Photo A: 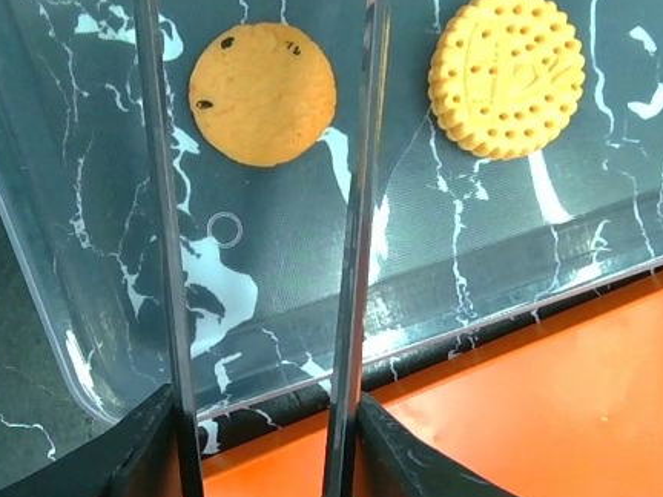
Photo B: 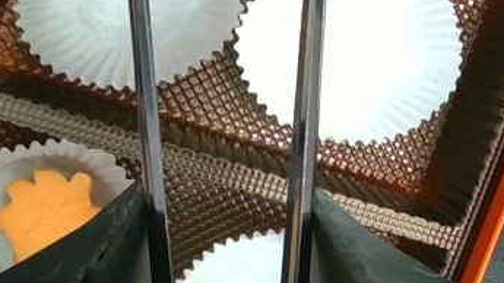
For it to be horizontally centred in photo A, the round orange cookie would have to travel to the left.
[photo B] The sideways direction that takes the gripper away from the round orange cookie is right.
